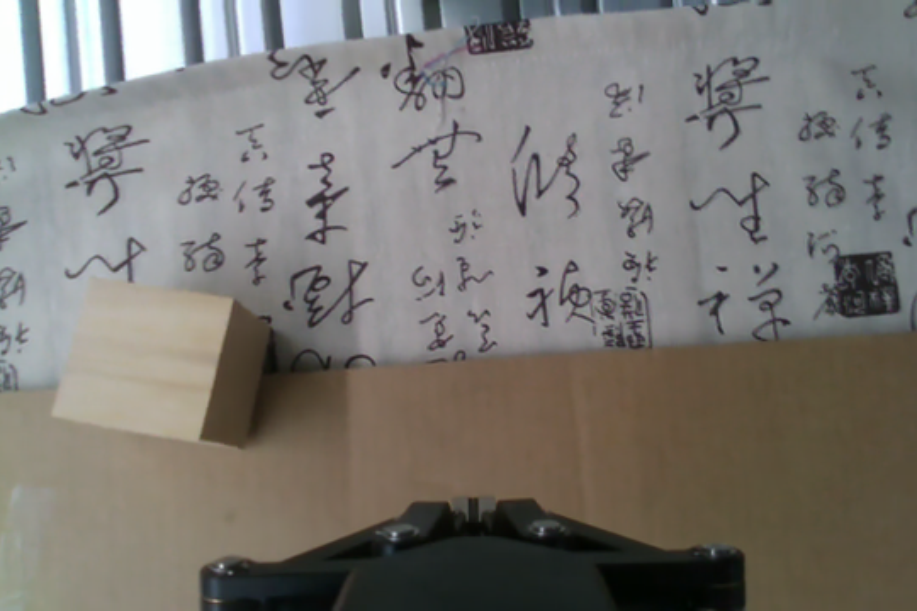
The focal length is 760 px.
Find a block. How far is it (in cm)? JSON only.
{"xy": [163, 370], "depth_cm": 30.9}
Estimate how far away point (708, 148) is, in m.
0.38
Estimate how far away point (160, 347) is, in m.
0.31
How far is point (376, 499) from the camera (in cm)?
36.4
